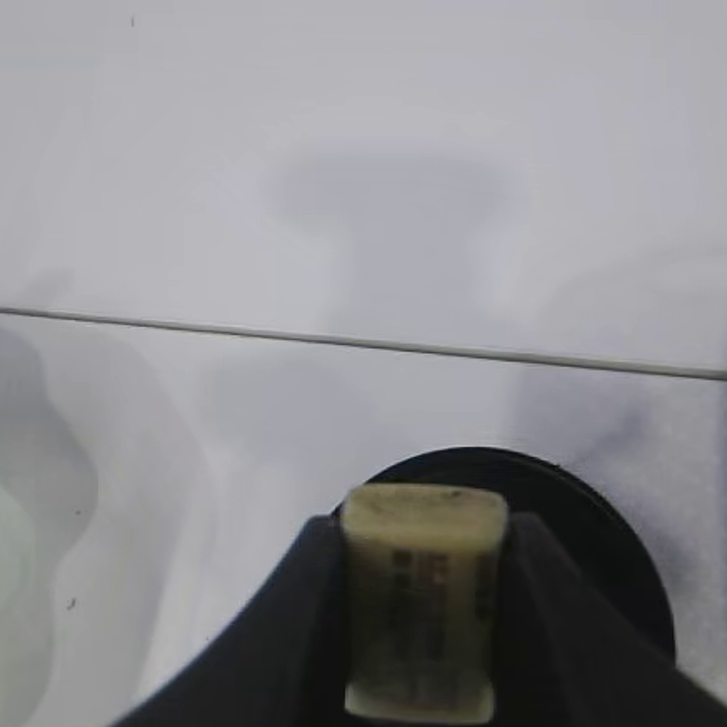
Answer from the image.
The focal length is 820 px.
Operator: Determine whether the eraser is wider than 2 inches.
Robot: no
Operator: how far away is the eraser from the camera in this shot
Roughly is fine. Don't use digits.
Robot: four inches
